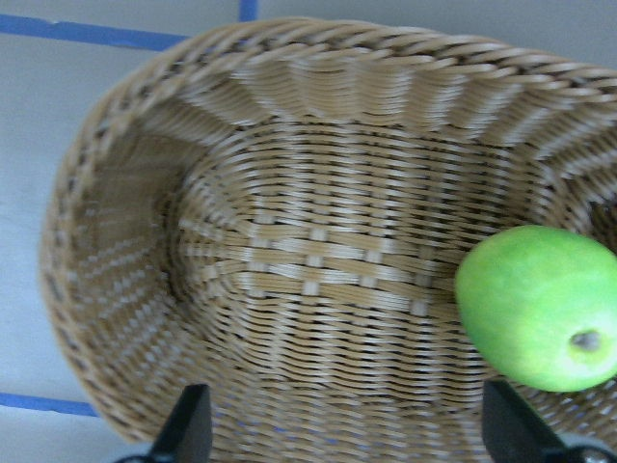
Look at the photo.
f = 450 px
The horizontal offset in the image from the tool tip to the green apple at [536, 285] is 9.4 centimetres to the right.
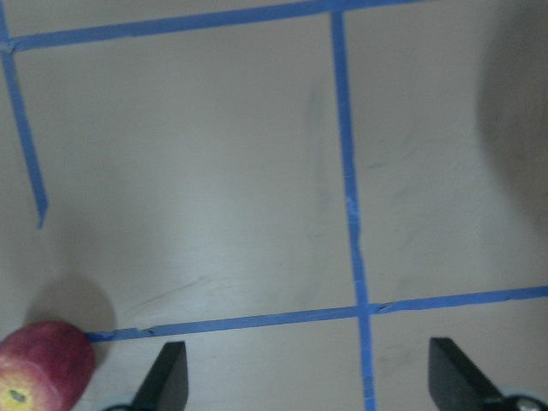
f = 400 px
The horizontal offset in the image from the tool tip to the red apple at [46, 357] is 17.9 centimetres to the left.
